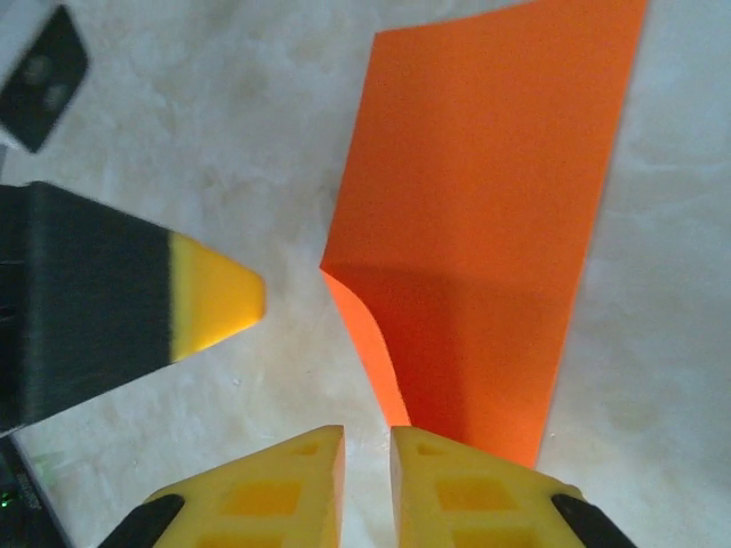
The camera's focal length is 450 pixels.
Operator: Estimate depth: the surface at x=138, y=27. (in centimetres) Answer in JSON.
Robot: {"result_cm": 31.2}
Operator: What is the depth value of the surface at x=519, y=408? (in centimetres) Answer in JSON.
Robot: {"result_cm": 13.7}
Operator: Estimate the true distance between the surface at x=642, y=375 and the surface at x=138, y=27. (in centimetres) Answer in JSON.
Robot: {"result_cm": 36.4}
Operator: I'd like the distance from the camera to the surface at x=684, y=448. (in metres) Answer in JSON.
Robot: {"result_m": 0.113}
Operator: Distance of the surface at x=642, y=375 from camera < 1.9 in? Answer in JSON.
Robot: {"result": false}
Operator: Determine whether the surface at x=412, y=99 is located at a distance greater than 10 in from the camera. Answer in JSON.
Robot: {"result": false}
